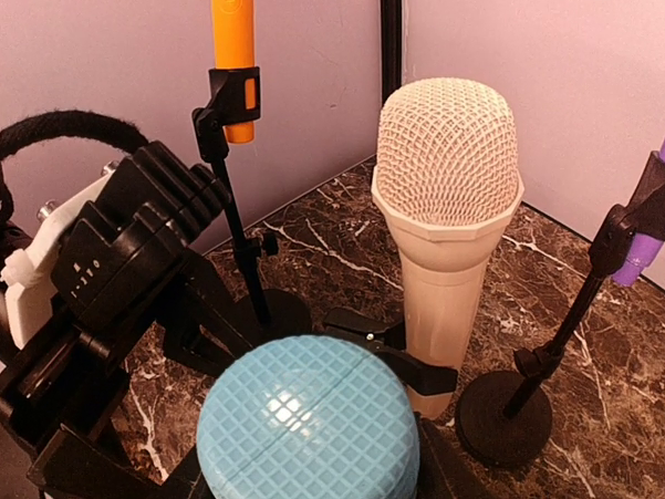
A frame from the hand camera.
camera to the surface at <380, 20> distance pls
62.8 centimetres

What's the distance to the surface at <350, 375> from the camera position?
6.2 centimetres

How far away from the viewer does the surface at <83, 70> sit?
35.2 centimetres

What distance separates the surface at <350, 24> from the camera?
59.1 centimetres

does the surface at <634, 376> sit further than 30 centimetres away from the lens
yes

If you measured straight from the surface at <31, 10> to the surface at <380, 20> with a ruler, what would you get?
58.2 centimetres

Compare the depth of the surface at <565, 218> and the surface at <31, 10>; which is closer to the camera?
the surface at <31, 10>

